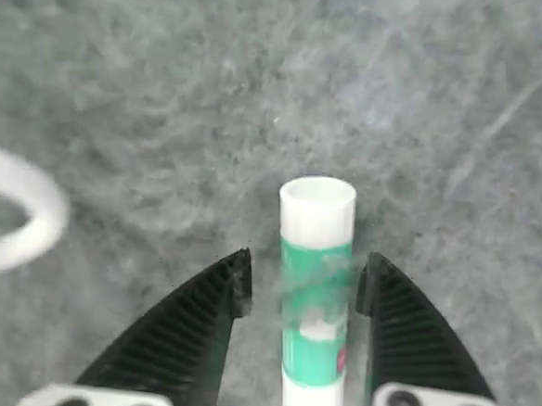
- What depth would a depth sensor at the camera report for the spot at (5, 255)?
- 13.4 centimeters.
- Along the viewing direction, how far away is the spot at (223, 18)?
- 10.9 centimeters.
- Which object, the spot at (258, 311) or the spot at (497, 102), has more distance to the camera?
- The spot at (258, 311).
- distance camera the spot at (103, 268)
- 13.6 centimeters.
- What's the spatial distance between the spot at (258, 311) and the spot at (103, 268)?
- 5.1 centimeters.
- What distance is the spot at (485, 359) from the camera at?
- 13.9 centimeters.
